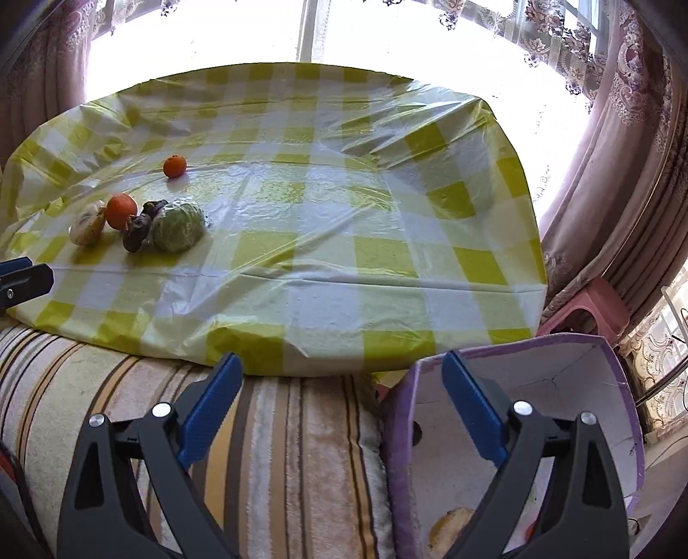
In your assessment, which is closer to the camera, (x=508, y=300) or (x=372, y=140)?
(x=508, y=300)

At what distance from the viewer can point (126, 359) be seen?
0.468 ft

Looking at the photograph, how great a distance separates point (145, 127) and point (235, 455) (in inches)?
27.11

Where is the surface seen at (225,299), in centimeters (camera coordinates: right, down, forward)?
(-9.1, 1.3, 19.2)

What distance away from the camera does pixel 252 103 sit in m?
0.47

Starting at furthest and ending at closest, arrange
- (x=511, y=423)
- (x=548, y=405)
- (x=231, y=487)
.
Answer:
(x=548, y=405) → (x=231, y=487) → (x=511, y=423)

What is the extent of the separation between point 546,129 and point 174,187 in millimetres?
1044

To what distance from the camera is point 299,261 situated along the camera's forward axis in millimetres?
231

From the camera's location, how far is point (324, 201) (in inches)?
11.97

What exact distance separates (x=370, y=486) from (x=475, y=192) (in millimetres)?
342

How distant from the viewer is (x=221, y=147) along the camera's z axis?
41.0 cm

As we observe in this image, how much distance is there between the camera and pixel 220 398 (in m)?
0.09

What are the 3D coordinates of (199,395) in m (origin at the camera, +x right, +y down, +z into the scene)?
(-0.050, 0.039, 0.076)

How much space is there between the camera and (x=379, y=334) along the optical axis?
0.630 ft

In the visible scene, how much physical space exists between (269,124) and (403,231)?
384 millimetres

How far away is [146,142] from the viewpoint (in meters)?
0.42

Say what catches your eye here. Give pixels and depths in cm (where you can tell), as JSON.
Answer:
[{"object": "striped cushion", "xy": [280, 452], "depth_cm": 12.7}, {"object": "purple box", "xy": [611, 387]}, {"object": "yellowish fruit", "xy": [452, 523]}, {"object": "pink stool", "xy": [606, 305]}]

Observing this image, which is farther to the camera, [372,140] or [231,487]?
[372,140]
